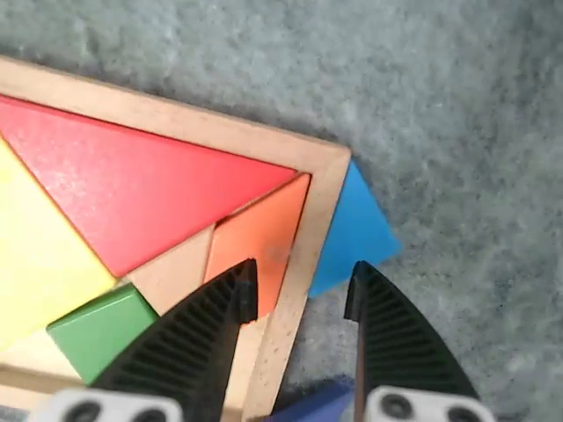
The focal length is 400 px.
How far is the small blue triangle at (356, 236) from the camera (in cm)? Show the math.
True size ≈ 2.4 cm
Endpoints: (329, 228), (398, 250)
Size in pixels = √((398 - 329)² + (250 - 228)²) = 72 px
Depth = focal length · true size / size in pixels = 400 · 2.4 / 72 = 13.3 cm
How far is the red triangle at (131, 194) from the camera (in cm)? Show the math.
True size ≈ 4.7 cm
Endpoints: (112, 272), (147, 134)
Size in pixels = √((147 - 112)² + (272 - 134)²) = 142 px
Depth = focal length · true size / size in pixels = 400 · 4.7 / 142 = 13.2 cm
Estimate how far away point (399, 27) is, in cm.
12.1
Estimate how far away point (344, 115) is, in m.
0.128
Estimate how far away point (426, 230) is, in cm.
14.1
